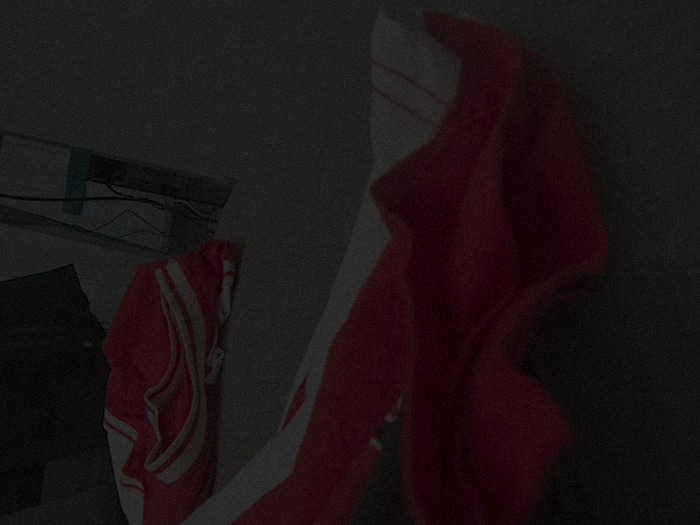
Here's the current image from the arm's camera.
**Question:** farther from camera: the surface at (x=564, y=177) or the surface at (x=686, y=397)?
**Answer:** surface at (x=564, y=177)

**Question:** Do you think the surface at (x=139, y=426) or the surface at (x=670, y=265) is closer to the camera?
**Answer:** surface at (x=670, y=265)

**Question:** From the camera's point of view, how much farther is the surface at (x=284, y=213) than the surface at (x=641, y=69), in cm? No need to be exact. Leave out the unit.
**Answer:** 20

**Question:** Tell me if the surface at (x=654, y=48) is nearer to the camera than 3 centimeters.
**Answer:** No.

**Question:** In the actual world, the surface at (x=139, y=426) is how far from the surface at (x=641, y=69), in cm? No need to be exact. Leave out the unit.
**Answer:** 43

